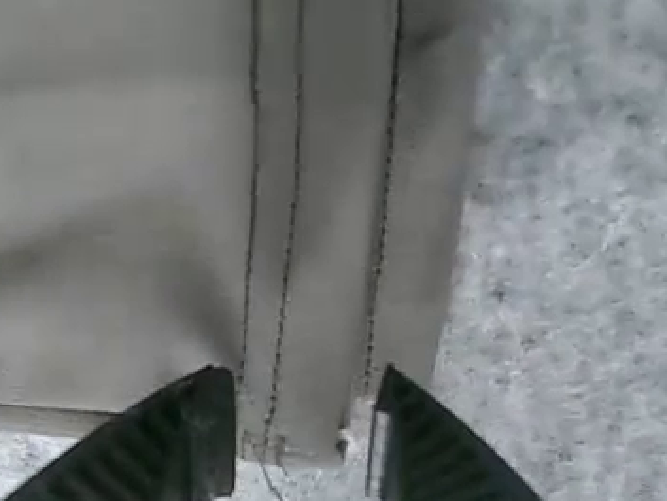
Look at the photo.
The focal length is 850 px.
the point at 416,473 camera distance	11 cm
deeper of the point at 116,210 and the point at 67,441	the point at 67,441
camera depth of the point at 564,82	13 cm
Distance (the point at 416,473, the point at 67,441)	9 cm
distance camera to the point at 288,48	12 cm
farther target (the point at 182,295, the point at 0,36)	the point at 182,295
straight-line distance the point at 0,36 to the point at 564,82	8 cm
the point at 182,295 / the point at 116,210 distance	2 cm
